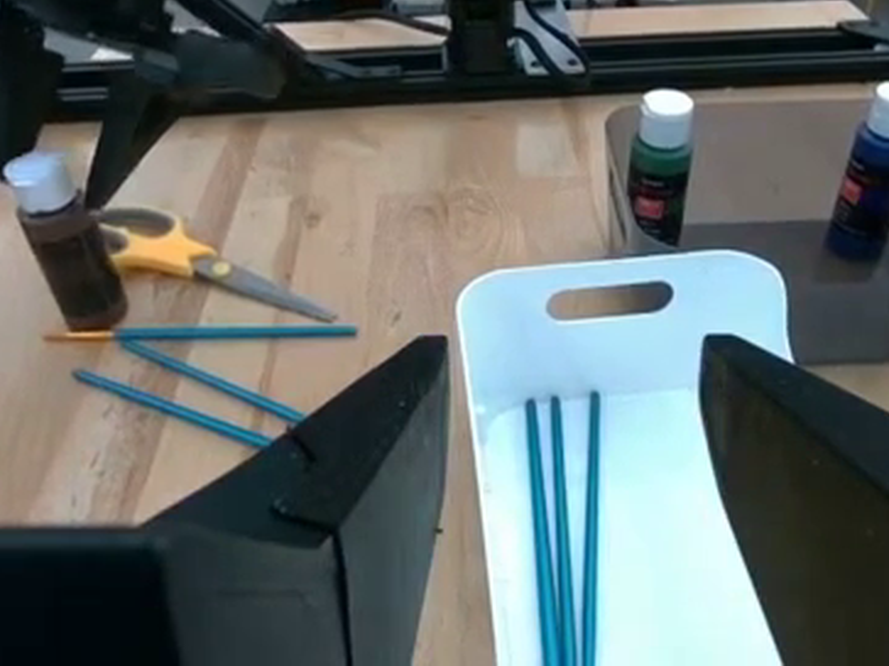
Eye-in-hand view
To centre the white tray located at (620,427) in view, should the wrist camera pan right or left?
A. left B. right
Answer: B. right
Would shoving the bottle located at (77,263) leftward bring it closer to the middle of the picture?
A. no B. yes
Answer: A. no
